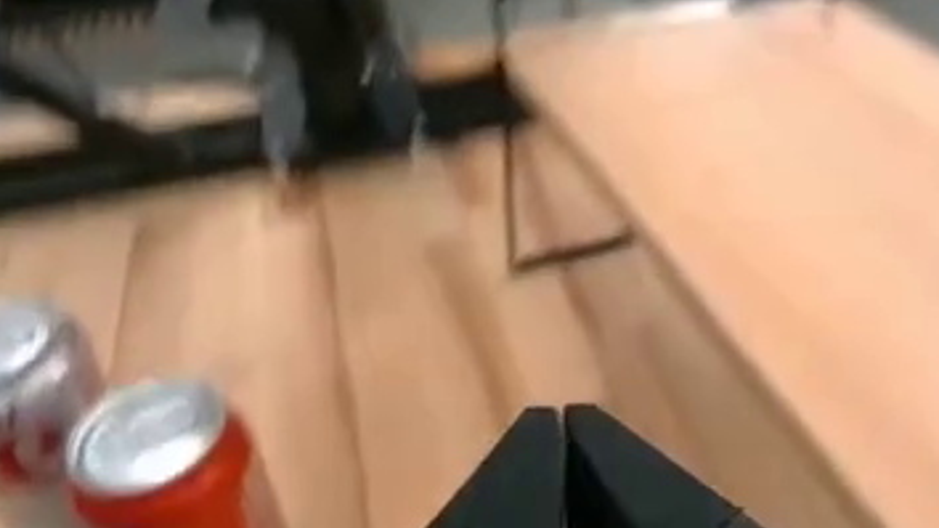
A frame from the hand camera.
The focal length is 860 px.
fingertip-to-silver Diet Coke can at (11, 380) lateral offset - left: 19.2 centimetres
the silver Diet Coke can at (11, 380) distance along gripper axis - 19.9 centimetres
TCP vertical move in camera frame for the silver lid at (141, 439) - down
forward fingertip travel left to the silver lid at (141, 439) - 15.8 centimetres
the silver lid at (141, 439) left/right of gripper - left
